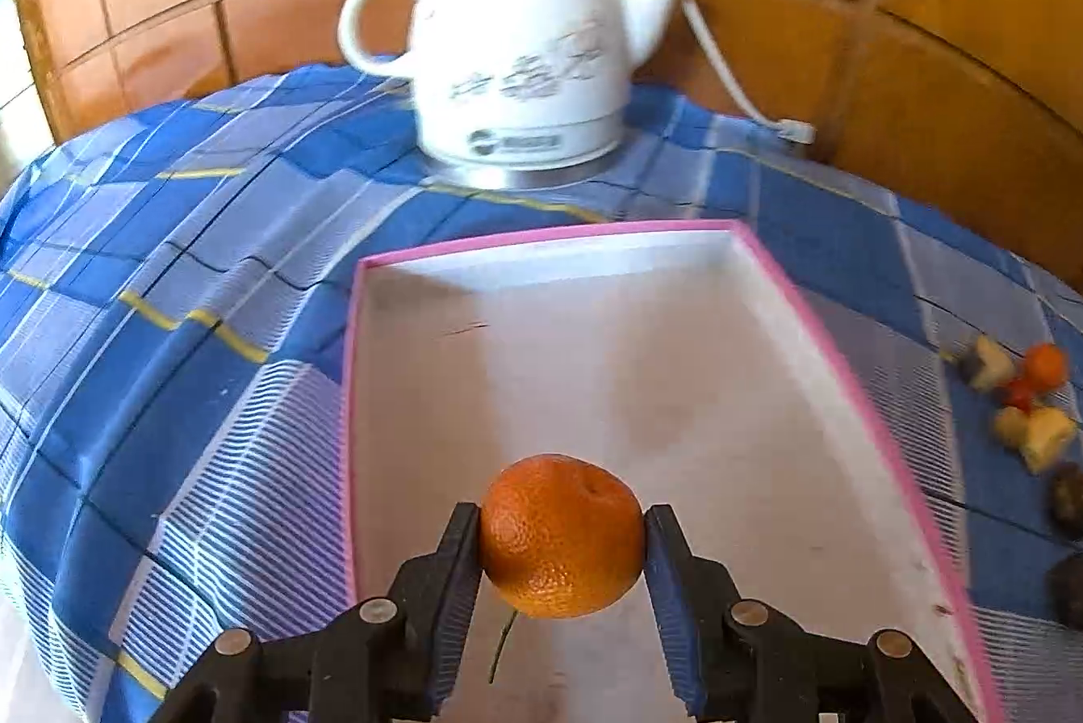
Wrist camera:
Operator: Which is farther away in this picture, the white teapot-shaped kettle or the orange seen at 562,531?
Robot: The white teapot-shaped kettle is more distant.
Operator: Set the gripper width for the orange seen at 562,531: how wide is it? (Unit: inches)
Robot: Around 1.4 inches across.
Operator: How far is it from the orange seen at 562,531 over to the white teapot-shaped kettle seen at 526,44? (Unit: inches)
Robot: Straight line: 9.9 inches.
